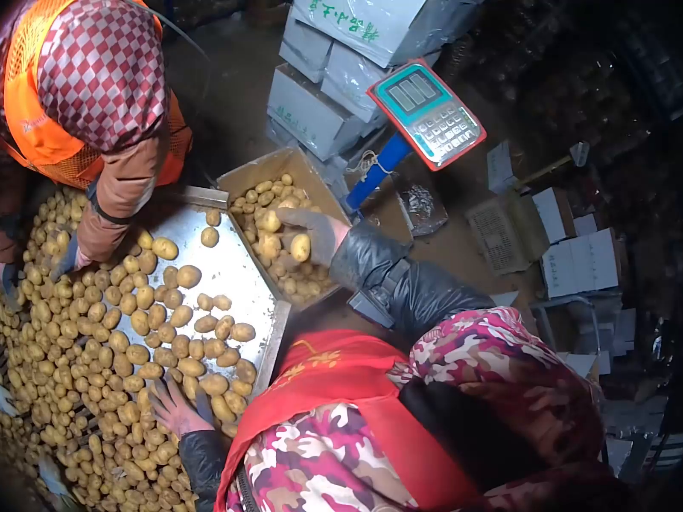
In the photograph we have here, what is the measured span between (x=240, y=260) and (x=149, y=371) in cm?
32.1

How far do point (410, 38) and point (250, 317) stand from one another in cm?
82.1

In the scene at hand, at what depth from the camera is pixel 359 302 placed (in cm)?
35.9

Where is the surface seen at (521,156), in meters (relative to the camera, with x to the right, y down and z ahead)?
(1.654, -0.914, 1.863)

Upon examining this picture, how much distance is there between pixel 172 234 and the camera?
19.73 inches

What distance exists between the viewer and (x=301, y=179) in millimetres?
806

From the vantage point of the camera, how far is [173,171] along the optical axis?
1.483 ft

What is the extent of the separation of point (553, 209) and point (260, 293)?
78.28 inches

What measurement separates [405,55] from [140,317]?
0.932 meters

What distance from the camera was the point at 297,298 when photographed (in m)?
0.765

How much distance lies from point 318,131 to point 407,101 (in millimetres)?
604

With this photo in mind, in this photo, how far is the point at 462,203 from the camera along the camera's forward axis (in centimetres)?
149.8

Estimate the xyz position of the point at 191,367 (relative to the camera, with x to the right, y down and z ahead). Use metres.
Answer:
(-0.294, 0.219, 0.422)

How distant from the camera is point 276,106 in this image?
3.346 feet

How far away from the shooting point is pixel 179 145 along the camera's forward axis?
43.5 centimetres

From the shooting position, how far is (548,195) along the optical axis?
4.688ft

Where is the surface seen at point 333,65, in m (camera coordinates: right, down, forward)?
(-0.023, -0.677, 0.755)
